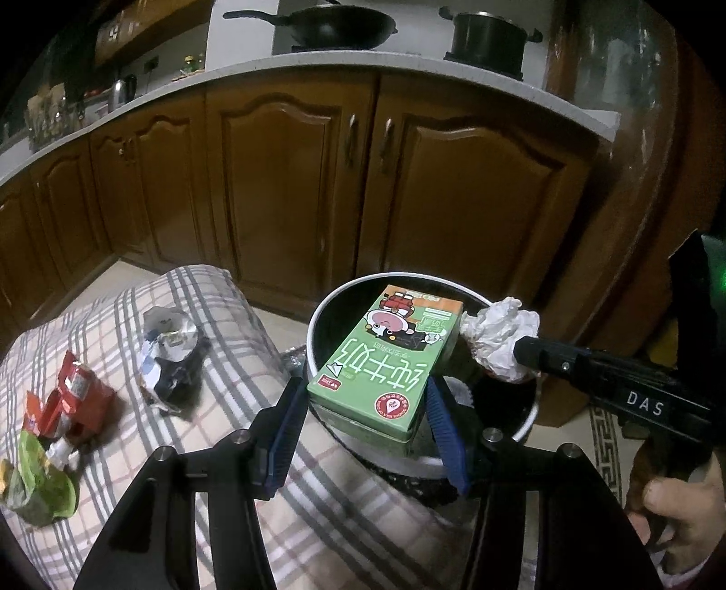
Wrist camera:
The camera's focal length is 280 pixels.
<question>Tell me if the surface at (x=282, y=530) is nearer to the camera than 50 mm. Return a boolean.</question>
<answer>False</answer>
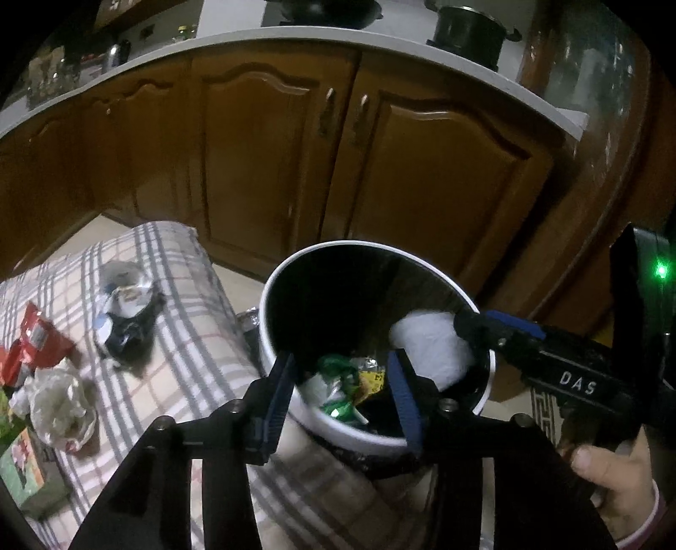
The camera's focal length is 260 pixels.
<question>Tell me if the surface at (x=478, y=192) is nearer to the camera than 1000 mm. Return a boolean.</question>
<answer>True</answer>
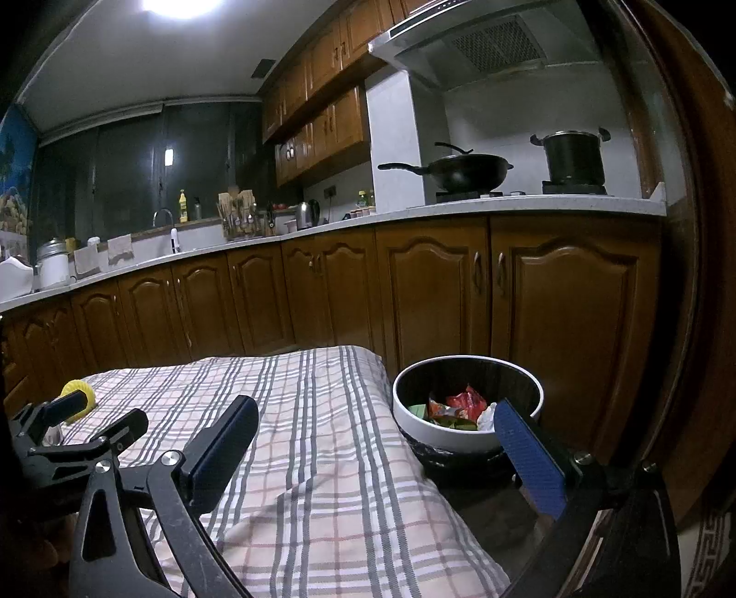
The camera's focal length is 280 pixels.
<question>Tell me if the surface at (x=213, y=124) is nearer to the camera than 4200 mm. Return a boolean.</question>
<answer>True</answer>
